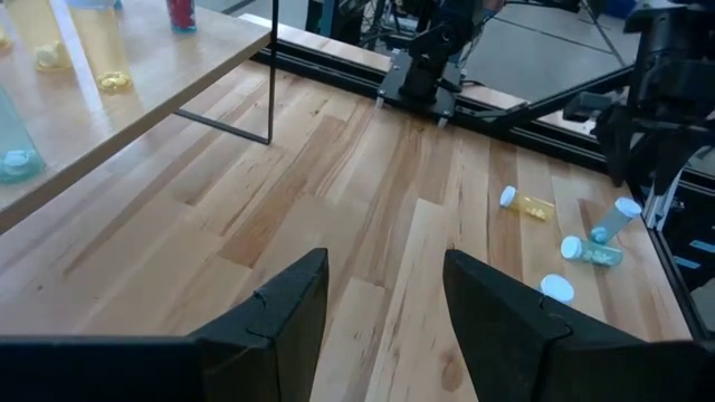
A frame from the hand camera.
1. Suppose the fingertips of the gripper sit at the origin. Along the camera axes, x right, y down, z forward, where is the small yellow bottle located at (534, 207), in cm?
21.5, -1.5, 35.6
